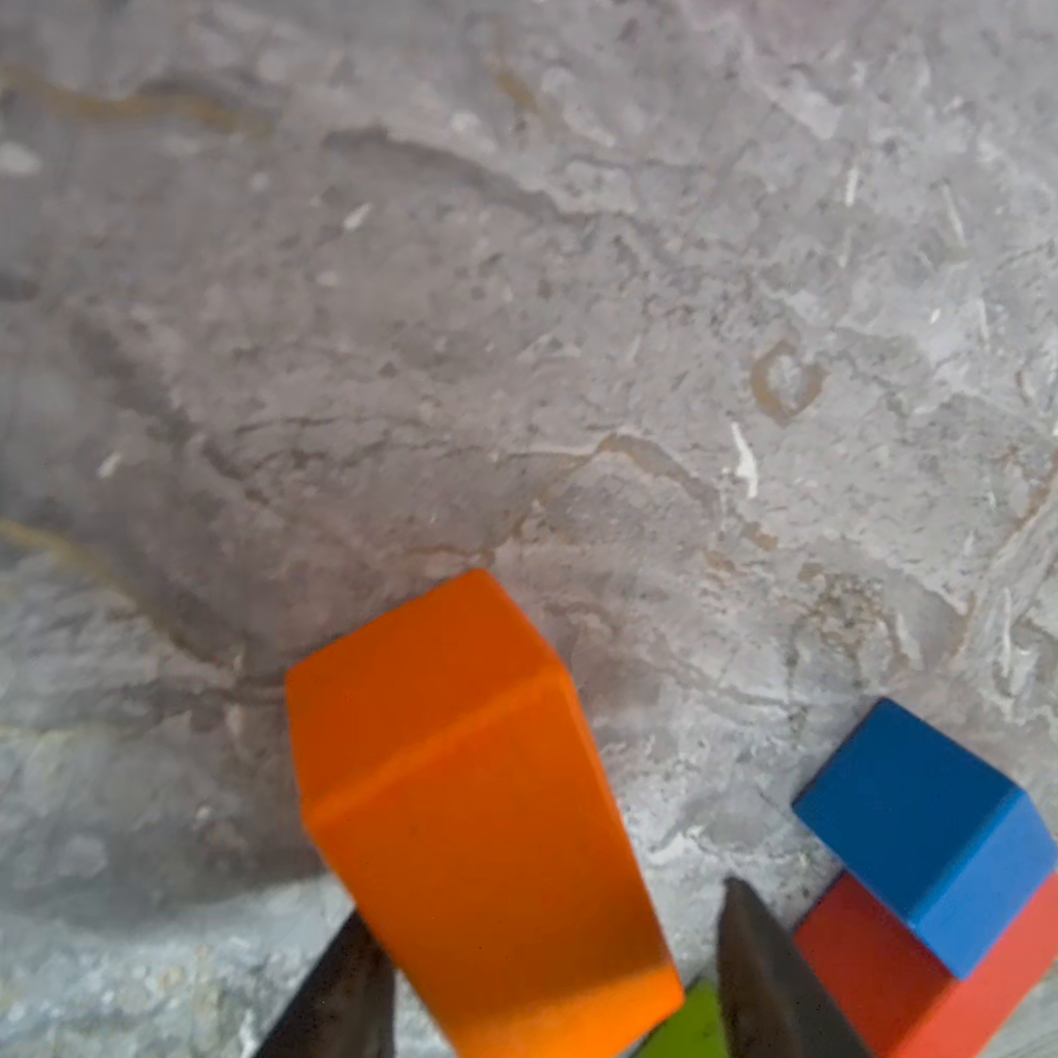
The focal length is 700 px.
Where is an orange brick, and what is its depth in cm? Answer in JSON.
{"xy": [454, 791], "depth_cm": 7.1}
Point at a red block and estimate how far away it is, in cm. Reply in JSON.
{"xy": [924, 1015], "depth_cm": 13.3}
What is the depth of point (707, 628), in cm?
11.7
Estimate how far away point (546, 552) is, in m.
0.10
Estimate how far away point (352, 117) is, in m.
0.07
